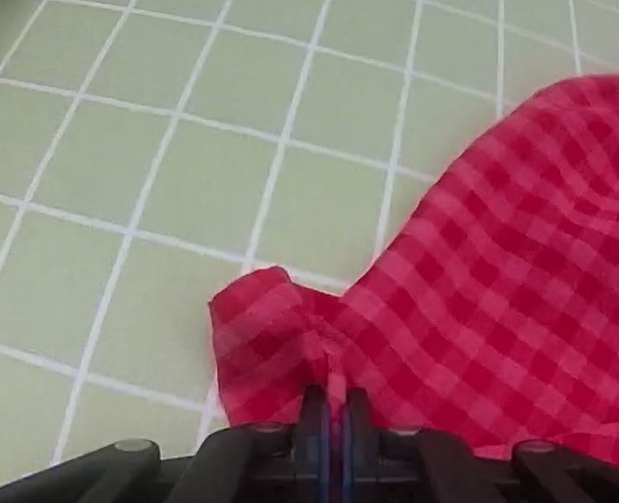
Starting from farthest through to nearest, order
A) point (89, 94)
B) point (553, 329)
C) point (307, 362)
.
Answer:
point (89, 94) > point (553, 329) > point (307, 362)

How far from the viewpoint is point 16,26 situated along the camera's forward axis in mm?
214

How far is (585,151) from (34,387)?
20.5 centimetres

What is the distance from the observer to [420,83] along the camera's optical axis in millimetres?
226

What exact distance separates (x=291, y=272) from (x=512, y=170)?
8.1 cm

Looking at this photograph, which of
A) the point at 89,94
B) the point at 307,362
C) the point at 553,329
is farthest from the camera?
the point at 89,94

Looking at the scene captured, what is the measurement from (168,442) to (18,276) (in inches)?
2.73

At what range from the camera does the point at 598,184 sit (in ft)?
0.677

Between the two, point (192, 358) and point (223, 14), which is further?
point (223, 14)

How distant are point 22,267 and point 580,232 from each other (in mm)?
179

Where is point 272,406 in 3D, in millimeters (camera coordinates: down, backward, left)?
(40, -152, 10)

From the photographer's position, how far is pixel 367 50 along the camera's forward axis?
0.230 meters

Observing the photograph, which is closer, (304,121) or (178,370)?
(178,370)

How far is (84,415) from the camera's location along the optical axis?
6.24 inches

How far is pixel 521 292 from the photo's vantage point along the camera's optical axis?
0.585 ft

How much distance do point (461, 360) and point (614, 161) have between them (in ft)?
0.359

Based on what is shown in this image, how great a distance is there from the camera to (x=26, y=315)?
16.8cm

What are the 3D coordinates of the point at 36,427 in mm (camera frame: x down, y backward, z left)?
(50, -155, 78)

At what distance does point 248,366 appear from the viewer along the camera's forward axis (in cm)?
15.7

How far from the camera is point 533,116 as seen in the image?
0.210m

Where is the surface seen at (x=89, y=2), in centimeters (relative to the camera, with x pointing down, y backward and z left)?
(-10.2, -22.4, 9.2)

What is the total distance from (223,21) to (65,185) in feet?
0.302
